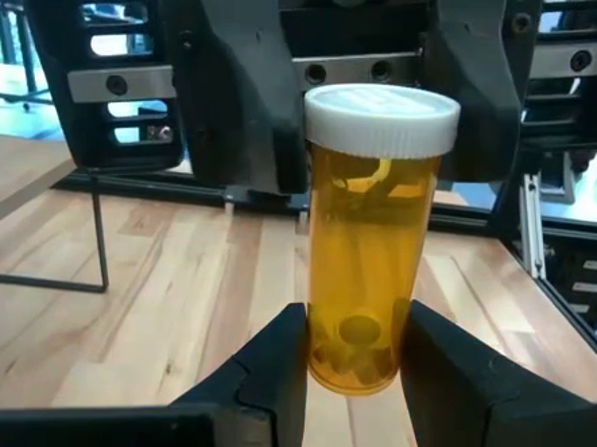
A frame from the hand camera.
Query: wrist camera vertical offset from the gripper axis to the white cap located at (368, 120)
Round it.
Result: 5 centimeters up
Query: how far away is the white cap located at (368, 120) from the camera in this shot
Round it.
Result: 7 centimeters
